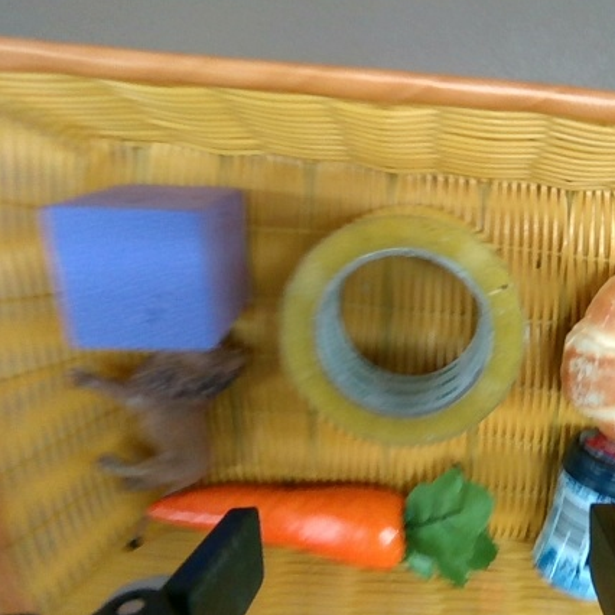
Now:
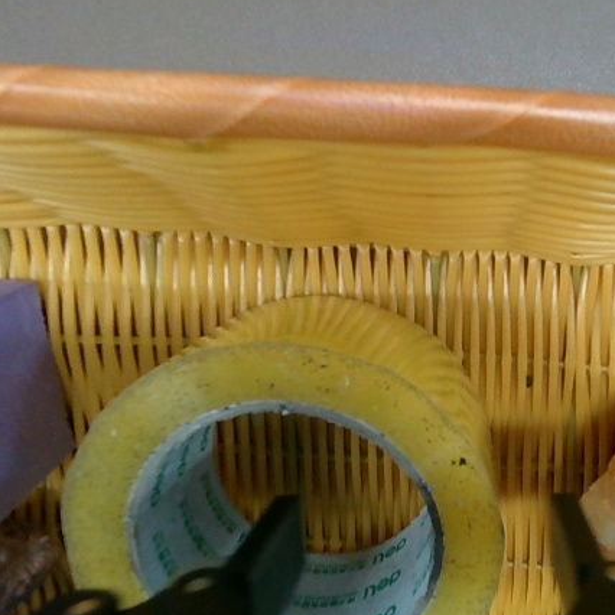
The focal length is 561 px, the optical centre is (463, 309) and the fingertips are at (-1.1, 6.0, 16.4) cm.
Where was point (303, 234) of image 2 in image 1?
[409, 164]
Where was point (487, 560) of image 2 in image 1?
[515, 348]
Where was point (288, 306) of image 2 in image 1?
[396, 208]
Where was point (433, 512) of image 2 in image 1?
[486, 319]
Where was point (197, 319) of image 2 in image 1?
[336, 217]
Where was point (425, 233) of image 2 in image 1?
[482, 164]
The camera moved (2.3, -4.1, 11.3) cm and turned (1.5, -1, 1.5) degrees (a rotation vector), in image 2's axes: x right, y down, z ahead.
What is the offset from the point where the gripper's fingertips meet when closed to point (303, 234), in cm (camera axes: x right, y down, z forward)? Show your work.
Same point in image 1: (409, 164)
Lens distortion: small
With the camera's turn undone = (409, 164) rotated by (-1.5, 1, -1.5) degrees = (416, 181)
Disparity in x = 416 - 303 = 113 px
Pixels from centre = 416 - 463 = -47 px
Depth = (focal length * move right - pixels from centre * move ahead) / disparity = (561 * 2.3 - (-47) * 11.3) / 113 = (1290.3 - (-531.1)) / 113 = 1821.4 / 113 = 16.1 cm
Right of the camera = (x - centre x) * depth / focal length = (303 - 463) * 16.1 / 561 = -4.6 cm
Down from the camera = (y - centre y) * depth / focal length = (234 - 309) * 16.1 / 561 = -2.2 cm
Offset = (right, down, depth) - fingertips = (-4.6, -2.2, 16.1) - (-1.1, 6.0, 16.4) = (-3.5, -8.2, -0.3) cm
Between the fingers? no
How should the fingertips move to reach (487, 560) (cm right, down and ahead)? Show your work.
Same point in image 1: (515, 348)
Lens distortion: small
With the camera's turn undone = (515, 348) rotated by (-1.5, 1, -1.5) degrees = (526, 361)
Disparity in y = 361 - 560 = -199 px
Pixels from centre = 361 - 309 = 52 px
Depth = (focal length * move down - pixels from centre * move ahead) / disparity = (561 * (-4.1) - 52 * 11.3) / (-199) = (-2300.1 - 587.6) / (-199) = -2887.7 / (-199) = 14.5 cm
Right of the camera = (x - centre x) * depth / focal length = (487 - 463) * 14.5 / 561 = 0.6 cm
Down from the camera = (y - centre y) * depth / focal length = (560 - 309) * 14.5 / 561 = 6.5 cm
Offset = (right, down, depth) - fingertips = (0.6, 6.5, 14.5) - (-1.1, 6.0, 16.4) = (1.7, 0.5, -1.9) cm
Between the fingers? yes
